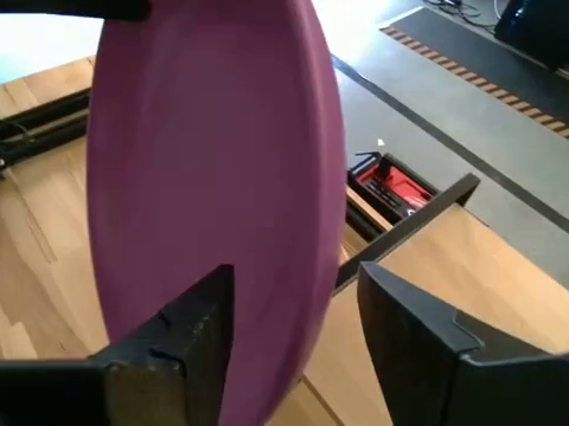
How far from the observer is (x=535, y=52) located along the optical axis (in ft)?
8.130

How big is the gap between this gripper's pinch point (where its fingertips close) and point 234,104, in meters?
0.070

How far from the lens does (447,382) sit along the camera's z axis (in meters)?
0.065

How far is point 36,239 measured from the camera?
1.416 ft

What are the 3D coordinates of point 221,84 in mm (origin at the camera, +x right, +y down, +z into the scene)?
(-25, -50, 147)

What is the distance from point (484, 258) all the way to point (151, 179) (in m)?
0.255

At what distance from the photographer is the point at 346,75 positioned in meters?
2.205

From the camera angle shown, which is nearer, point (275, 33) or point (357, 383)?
point (275, 33)

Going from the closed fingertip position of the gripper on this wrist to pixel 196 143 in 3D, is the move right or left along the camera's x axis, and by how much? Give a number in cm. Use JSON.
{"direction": "left", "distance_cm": 4.2}

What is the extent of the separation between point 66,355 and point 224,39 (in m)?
0.357

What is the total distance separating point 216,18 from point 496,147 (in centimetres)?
212.1

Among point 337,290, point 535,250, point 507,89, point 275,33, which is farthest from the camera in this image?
point 507,89

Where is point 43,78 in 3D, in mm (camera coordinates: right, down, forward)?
(-386, -215, 588)

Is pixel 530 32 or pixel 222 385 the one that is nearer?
pixel 222 385

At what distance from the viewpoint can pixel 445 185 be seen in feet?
5.795

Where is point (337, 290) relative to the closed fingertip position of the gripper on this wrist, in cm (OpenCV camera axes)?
(3.2, 3.5, 16.1)

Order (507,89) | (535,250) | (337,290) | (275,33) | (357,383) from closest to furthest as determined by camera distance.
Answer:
(275,33)
(357,383)
(337,290)
(535,250)
(507,89)

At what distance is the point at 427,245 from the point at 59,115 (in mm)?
524

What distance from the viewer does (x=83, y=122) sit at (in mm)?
533

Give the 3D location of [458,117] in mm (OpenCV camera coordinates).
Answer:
(910, -503, 2071)

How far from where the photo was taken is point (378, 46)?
2.411 m

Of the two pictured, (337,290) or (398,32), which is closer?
(337,290)

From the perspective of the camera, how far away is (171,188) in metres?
0.177

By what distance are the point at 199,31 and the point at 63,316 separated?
35.2 centimetres

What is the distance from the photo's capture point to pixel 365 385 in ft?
0.782

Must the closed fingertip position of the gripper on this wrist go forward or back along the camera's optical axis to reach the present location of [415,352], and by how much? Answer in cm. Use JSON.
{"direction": "back", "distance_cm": 3.4}

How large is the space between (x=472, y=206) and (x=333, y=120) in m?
1.808
